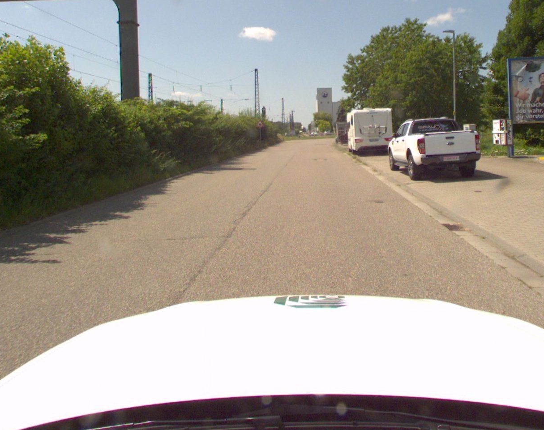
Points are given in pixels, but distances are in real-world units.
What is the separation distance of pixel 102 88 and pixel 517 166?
12.8 metres

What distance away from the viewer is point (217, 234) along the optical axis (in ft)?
22.7

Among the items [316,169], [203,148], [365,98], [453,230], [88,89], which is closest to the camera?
[453,230]

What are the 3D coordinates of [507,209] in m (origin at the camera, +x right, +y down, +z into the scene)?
(4.23, -0.09, 7.57)

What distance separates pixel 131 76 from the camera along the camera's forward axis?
19.4 metres

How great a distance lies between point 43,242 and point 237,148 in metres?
23.0

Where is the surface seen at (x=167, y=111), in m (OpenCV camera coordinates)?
(-4.16, -4.13, 17.39)

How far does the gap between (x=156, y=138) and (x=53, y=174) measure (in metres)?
7.13

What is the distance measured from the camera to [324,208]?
8.78 metres

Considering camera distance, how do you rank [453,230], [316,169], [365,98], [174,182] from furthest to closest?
[365,98], [316,169], [174,182], [453,230]

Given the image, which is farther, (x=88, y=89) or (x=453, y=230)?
(x=88, y=89)

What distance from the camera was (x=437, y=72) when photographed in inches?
1128

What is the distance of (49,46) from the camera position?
9.19 metres

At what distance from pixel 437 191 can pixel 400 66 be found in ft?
73.8

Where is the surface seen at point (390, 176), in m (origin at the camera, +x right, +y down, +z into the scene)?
(3.85, -1.21, 13.80)

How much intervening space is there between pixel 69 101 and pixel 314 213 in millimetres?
5855

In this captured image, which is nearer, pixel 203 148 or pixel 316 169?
pixel 316 169

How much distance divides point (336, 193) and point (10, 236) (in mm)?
6619

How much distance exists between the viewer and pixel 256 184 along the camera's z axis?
13.0 metres

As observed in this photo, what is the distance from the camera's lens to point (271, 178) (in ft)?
48.0

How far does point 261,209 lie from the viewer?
8834 millimetres

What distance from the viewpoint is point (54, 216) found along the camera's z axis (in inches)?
326

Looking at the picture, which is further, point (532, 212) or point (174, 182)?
point (174, 182)
